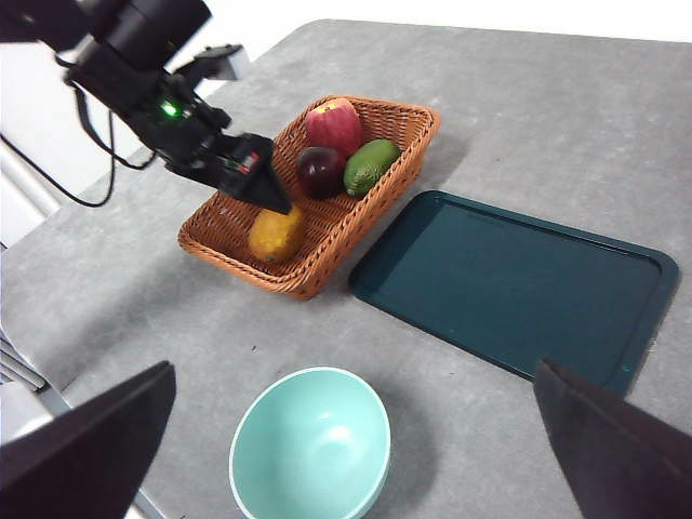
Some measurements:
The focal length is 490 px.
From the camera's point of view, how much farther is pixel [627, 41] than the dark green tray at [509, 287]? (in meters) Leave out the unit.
0.212
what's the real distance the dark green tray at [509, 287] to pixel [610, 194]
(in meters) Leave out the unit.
0.154
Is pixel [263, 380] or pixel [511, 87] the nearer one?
pixel [263, 380]
